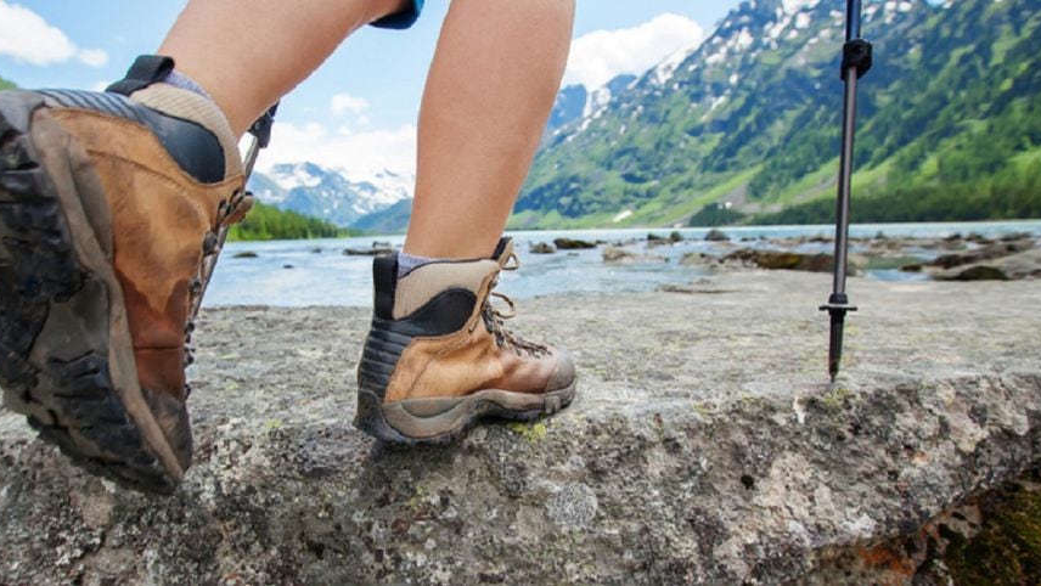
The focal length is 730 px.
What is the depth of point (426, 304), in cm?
66.3
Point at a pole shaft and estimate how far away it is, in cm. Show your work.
Location: (844, 187)
Endpoints: (839, 292), (853, 68)
Size in the image = √((853 − 839)² + (292 − 68)²) = 224 px
Actual size ≈ 25.7 cm
Depth = focal length × actual size ÷ size in the image = 730 × 25.7 ÷ 224 = 83.8 cm
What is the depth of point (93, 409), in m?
0.510
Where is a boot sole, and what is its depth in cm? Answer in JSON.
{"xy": [41, 281], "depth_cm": 48.4}
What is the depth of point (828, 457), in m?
0.741
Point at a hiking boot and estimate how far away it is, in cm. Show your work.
Location: (89, 254)
Endpoints: (57, 93), (133, 486)
Size in the image = √((133 − 57)² + (486 − 93)²) = 400 px
Actual size ≈ 28.0 cm
Depth = focal length × actual size ÷ size in the image = 730 × 28.0 ÷ 400 = 51.1 cm
